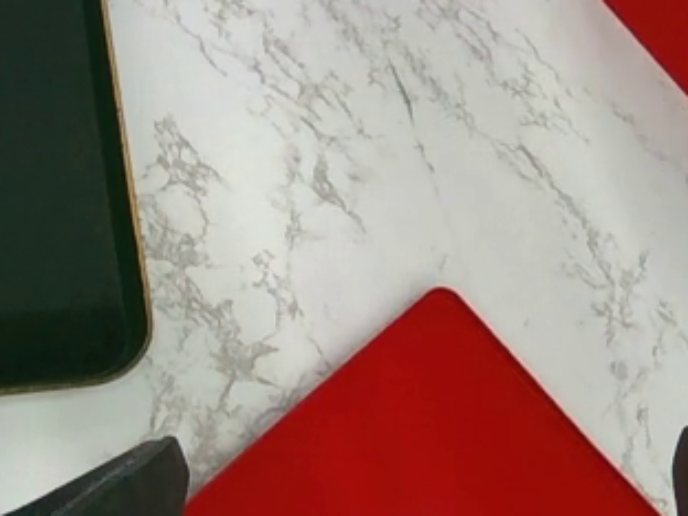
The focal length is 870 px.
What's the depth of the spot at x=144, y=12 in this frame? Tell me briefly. The estimated depth of the spot at x=144, y=12 from the camera is 53.4cm.
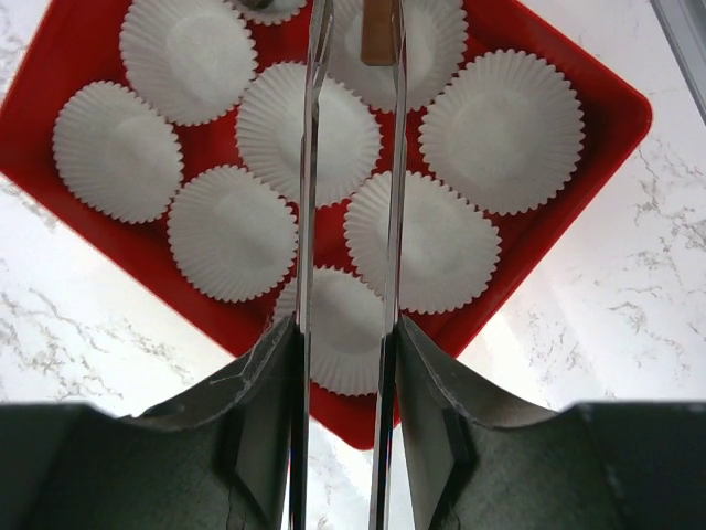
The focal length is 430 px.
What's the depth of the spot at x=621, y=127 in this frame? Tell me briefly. The estimated depth of the spot at x=621, y=127 from the camera is 18.3cm.
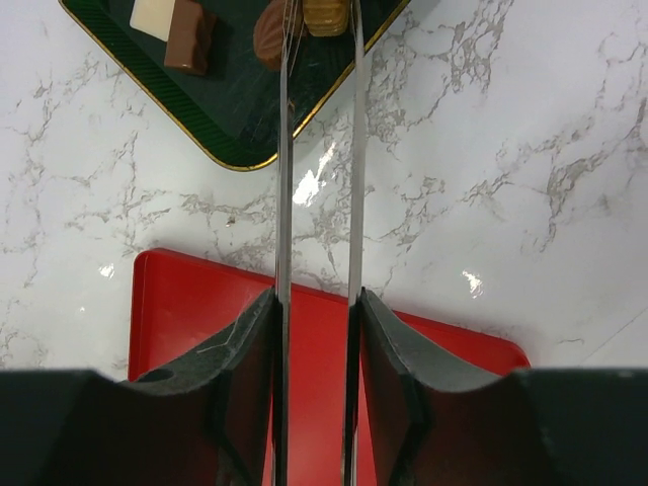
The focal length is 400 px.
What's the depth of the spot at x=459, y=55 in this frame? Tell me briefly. The estimated depth of the spot at x=459, y=55 from the camera is 19.6cm.
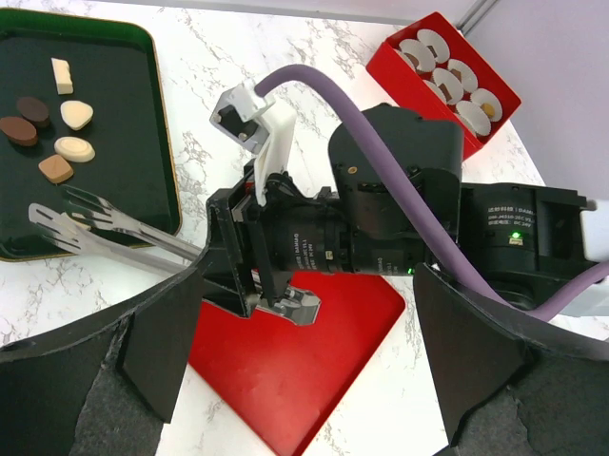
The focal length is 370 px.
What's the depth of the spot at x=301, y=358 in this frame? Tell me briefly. The estimated depth of the spot at x=301, y=358 from the camera is 43.1cm.
